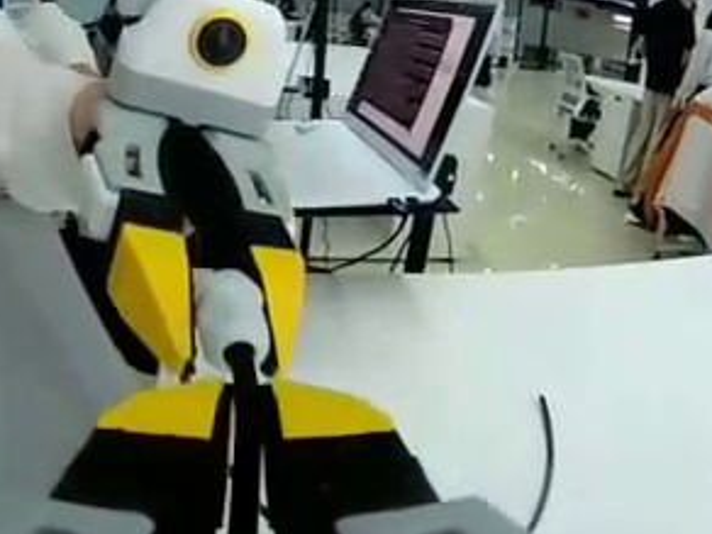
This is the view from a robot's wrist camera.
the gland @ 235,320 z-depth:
14.2 cm
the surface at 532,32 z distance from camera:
496.8 cm
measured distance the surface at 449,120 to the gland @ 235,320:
50.9 cm
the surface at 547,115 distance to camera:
473.1 cm
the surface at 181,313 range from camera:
14.4 cm
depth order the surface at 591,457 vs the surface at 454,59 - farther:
the surface at 454,59
